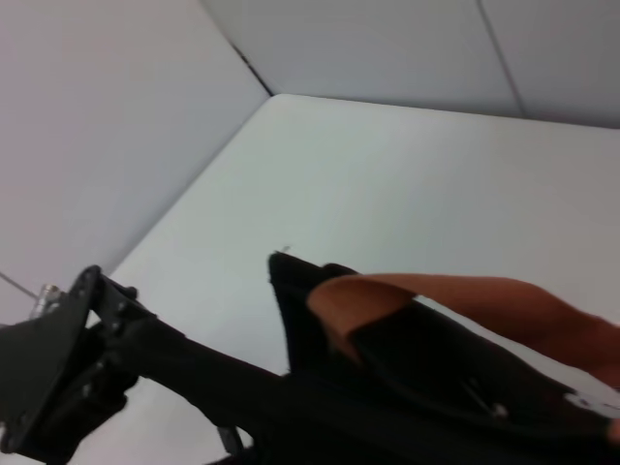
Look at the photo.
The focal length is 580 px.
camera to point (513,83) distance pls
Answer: 515 mm
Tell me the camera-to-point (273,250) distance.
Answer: 598 mm
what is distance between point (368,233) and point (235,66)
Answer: 387 mm
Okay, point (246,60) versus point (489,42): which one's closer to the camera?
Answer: point (489,42)
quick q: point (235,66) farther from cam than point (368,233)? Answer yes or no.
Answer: yes
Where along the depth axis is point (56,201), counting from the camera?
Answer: 712 mm
